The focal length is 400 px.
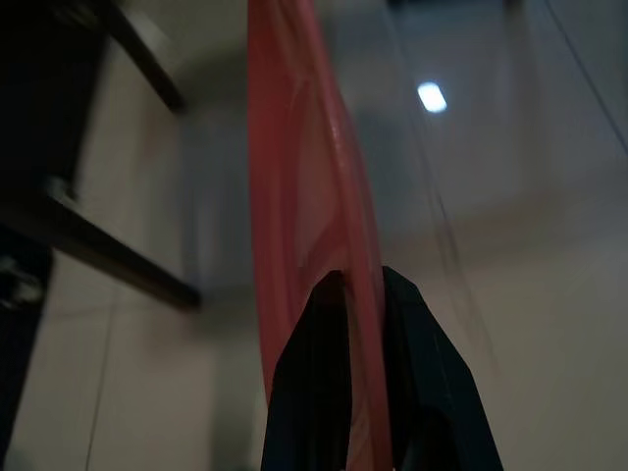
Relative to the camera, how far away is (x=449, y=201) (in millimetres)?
779

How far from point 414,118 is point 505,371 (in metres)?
0.546

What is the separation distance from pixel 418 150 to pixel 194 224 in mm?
514

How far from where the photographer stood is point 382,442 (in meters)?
0.067

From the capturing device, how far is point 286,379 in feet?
0.233

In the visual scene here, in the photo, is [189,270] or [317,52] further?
[189,270]

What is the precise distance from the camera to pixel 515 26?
92.5 centimetres

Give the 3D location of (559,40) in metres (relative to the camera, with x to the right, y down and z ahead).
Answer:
(0.545, -0.425, 0.883)

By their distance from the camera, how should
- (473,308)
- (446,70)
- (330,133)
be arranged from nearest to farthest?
(330,133), (473,308), (446,70)

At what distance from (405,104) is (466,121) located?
0.139 m

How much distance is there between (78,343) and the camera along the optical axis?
84.6 centimetres

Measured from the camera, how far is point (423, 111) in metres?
0.885

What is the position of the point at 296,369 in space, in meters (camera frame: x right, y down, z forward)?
(-0.003, 0.025, 0.071)

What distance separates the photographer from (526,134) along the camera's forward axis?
82.5cm

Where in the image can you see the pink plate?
(298, 195)

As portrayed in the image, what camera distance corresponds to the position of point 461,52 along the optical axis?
36.67 inches

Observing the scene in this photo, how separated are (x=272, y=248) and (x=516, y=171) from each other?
0.756 metres

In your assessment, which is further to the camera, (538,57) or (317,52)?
(538,57)
